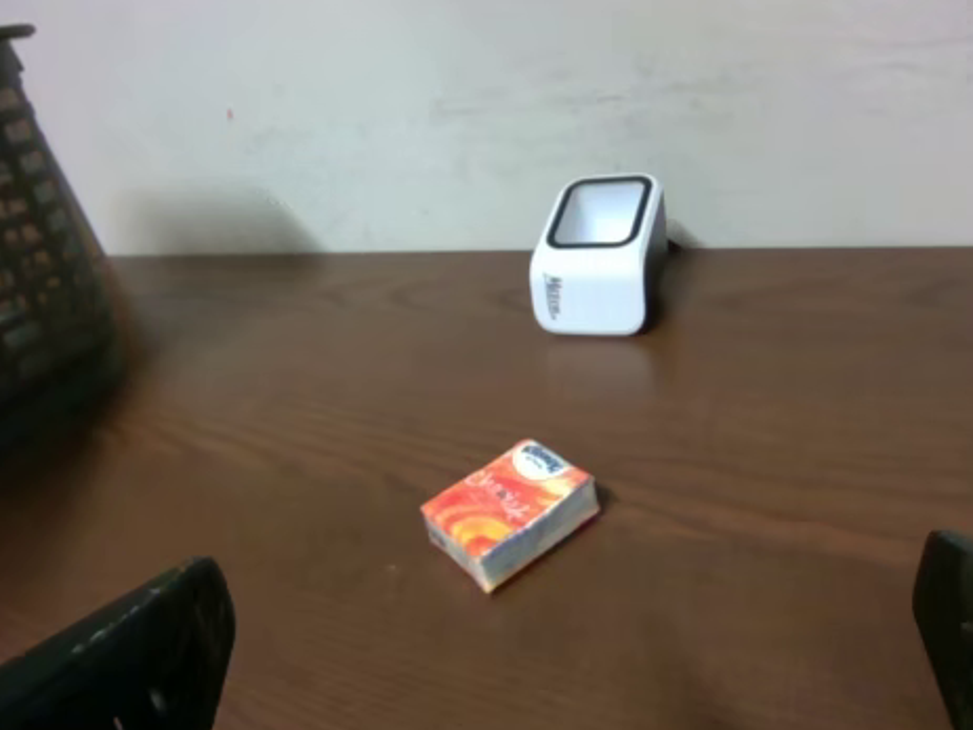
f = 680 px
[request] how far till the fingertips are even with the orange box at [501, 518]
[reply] 190 millimetres.
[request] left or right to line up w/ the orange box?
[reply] Left.
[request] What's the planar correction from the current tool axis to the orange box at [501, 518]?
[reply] Left 28 millimetres / down 131 millimetres.
